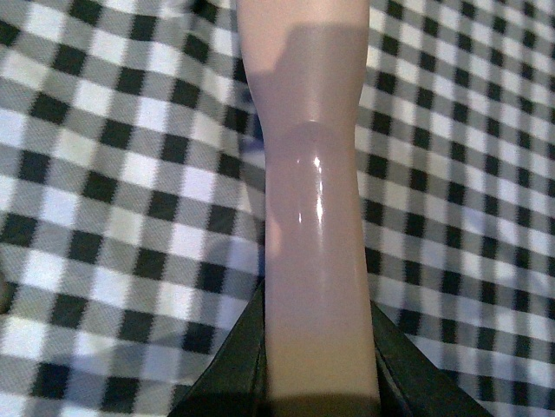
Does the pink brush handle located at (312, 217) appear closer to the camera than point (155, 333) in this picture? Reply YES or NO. YES
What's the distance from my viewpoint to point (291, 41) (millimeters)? about 87 millimeters
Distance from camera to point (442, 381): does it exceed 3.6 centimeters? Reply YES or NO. YES
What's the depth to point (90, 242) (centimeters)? about 11.1 centimeters
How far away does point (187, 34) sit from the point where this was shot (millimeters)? about 130 millimeters
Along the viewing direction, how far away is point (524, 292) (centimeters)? about 16.2 centimeters
